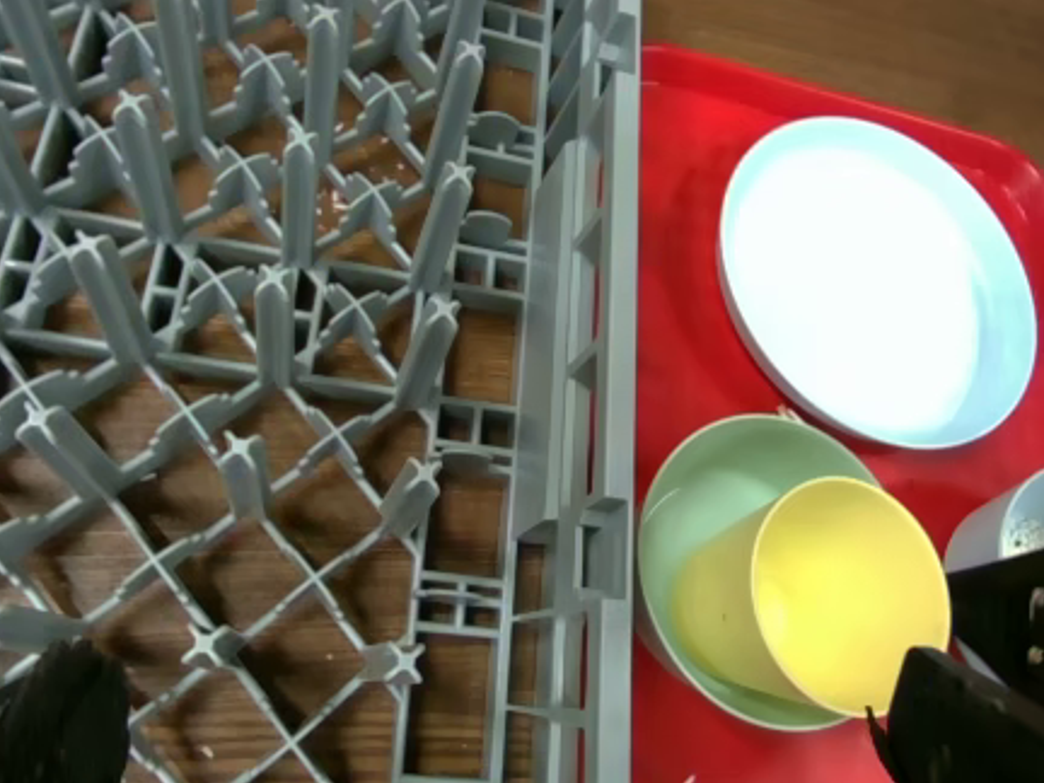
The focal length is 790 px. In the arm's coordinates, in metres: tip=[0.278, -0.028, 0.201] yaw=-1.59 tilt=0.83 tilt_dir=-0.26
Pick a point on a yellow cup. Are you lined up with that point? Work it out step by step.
Yellow cup: at (810, 593)
Where the gripper would land, going straight down: (365, 690)
Error right in the image ≈ 0.169 m
Error up in the image ≈ 0.037 m
Image right, in the arm's axes = (cos(yaw), sin(yaw)) = (cos(-1.59), sin(-1.59)) = (-0.019, -1.000)
Image up, in the arm's axes = (-sin(yaw), cos(yaw)) = (1.000, -0.019)
Move = error right × image right + error up × image up = 0.169 × (-0.019, -1.000) + 0.037 × (1.000, -0.019) = (0.034, -0.170) m
Target = tip + move = (0.278, -0.028) + (0.034, -0.170) = (0.312, -0.198) m
Distance to move = √(0.034² + (-0.170)²) = 0.173 m
Lined up (within 0.02 m)? 0.173 ≥ 0.02, so no
